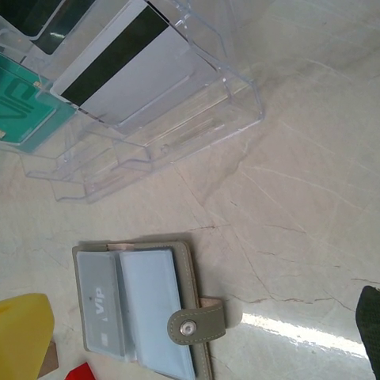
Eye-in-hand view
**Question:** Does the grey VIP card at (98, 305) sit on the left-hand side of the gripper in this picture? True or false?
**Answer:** true

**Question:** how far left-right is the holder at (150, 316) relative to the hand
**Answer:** left 42 mm

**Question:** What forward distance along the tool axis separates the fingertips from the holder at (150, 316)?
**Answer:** ~104 mm

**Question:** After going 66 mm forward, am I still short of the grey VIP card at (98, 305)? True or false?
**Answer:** true

